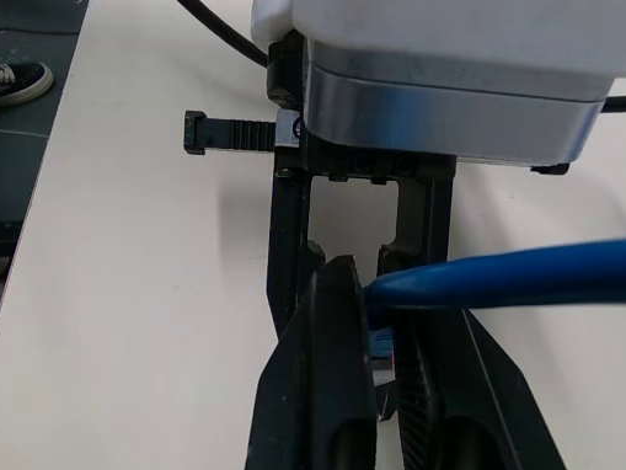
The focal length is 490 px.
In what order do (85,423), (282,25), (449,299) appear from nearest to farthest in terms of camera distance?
(449,299)
(282,25)
(85,423)

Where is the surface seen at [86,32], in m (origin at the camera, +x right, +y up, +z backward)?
(-0.106, 0.095, -0.227)

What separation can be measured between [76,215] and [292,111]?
10.7 centimetres

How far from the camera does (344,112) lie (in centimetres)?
7.2

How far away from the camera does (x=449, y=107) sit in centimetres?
6.9

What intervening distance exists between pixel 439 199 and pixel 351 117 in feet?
0.191

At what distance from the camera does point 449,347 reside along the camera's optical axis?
0.224 feet

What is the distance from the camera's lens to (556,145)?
7.6 cm

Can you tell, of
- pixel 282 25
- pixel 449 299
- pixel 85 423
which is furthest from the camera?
pixel 85 423

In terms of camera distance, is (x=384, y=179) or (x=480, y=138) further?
(x=384, y=179)

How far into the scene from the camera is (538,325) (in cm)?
17.3

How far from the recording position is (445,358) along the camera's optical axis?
0.219ft

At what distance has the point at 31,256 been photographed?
0.171m

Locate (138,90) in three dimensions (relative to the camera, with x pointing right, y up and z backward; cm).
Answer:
(-7.6, 6.3, -21.3)

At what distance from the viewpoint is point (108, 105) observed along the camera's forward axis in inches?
8.17

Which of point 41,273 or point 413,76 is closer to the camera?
point 413,76

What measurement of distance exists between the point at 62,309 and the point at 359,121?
13.6 centimetres

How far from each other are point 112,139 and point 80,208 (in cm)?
3.4

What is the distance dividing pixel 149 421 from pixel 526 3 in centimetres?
14.6

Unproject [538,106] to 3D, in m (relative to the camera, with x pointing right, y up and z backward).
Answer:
(0.034, 0.019, -0.071)

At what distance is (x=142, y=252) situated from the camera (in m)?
0.175

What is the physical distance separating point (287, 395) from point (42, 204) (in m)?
0.156
